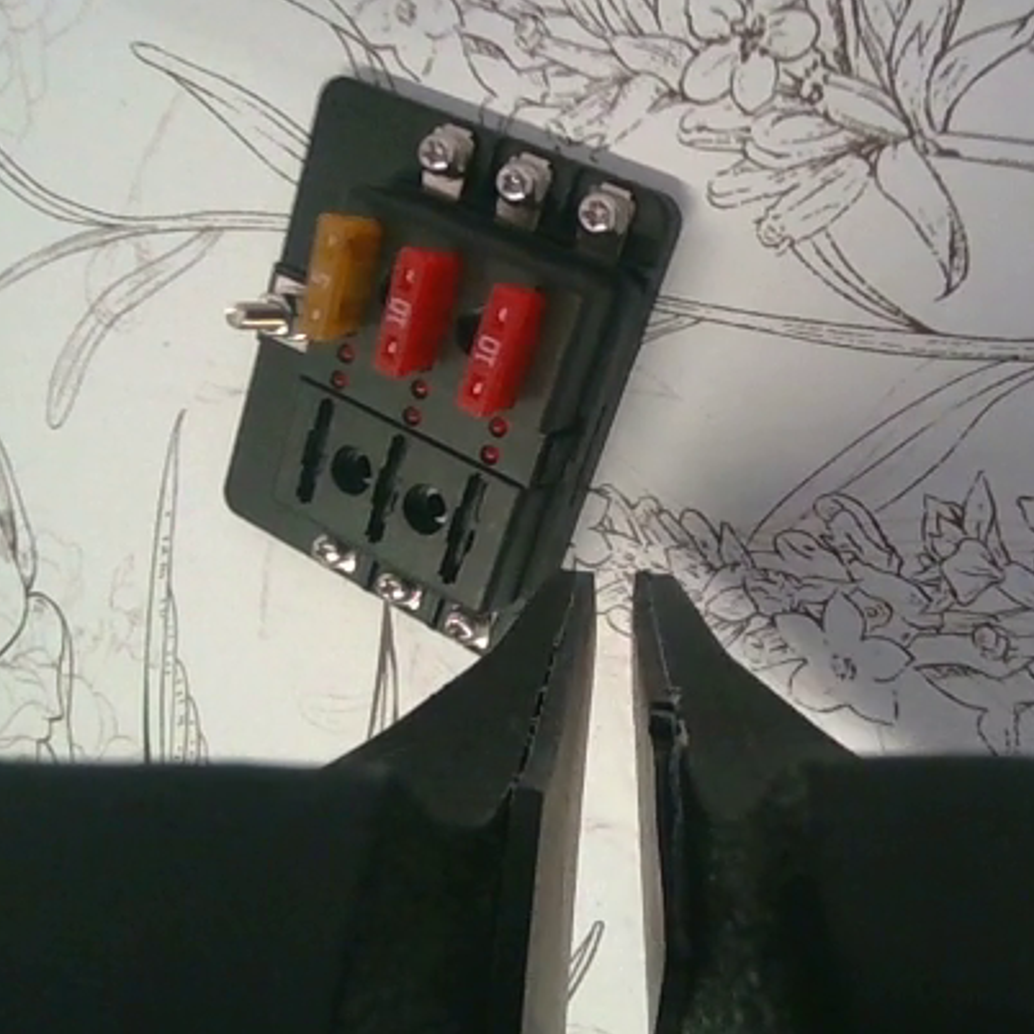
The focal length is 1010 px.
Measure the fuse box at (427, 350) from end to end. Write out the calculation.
Physical span ≈ 8.3 cm
Edge pixels: (343, 576), (511, 128)
Span in pixels = sqrt((511 - 343)^2 + (576 - 128)^2) = 478 px
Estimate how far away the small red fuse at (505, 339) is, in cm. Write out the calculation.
Physical span ≈ 1.9 cm
Edge pixels: (481, 414), (524, 285)
Span in pixels = sqrt((524 - 481)^2 + (414 - 285)^2) = 136 px
Distance from the camera = focal length * physical span / span in pixels = 1010 * 1.9 / 136 = 14.1 cm
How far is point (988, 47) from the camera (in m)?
0.138
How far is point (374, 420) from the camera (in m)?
0.162
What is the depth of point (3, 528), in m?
0.235
